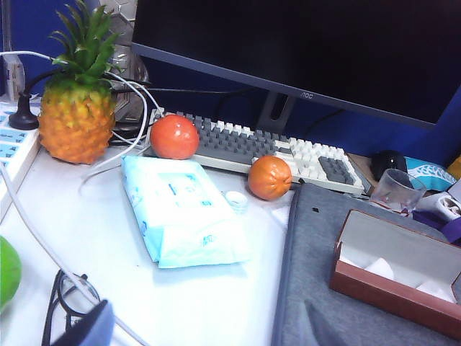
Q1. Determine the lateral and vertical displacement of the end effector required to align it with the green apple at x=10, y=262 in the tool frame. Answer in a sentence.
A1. Shift 17.4 cm left and 11.1 cm down.

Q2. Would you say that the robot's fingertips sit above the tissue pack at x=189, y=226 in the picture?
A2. No.

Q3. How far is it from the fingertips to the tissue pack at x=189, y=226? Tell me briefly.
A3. 29.7 cm, roughly.

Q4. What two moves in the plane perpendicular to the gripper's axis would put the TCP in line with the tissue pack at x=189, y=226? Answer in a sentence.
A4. Shift 4.9 cm left and 16.3 cm down.

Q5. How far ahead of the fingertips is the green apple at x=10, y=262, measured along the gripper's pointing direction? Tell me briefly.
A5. Roughly 13.0 cm.

